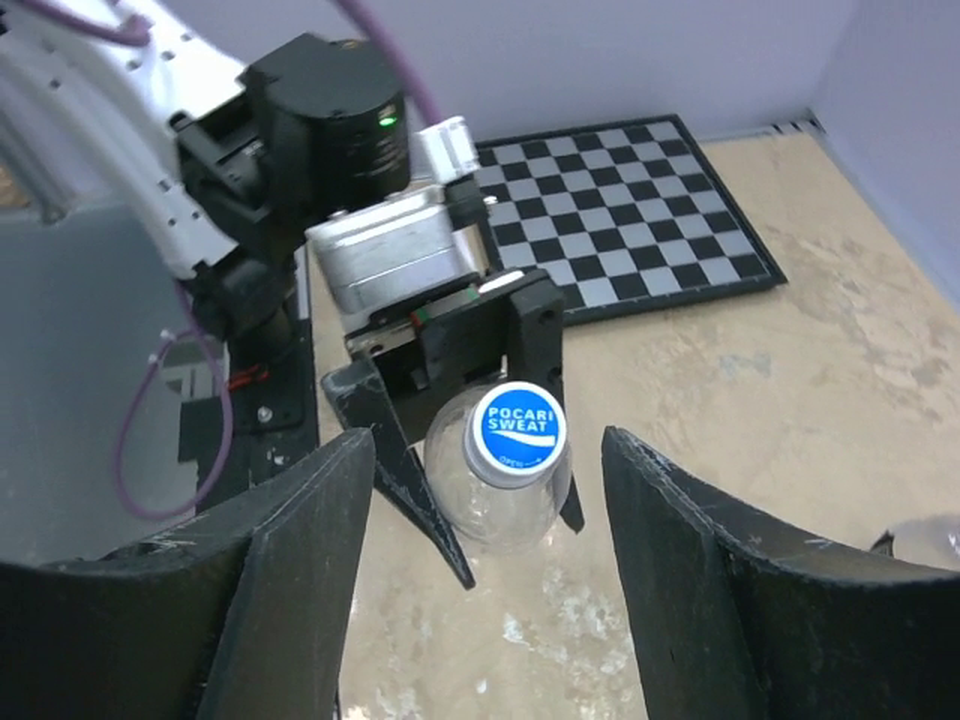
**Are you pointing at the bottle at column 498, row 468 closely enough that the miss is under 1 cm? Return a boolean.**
false

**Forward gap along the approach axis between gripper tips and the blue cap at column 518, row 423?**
2 cm

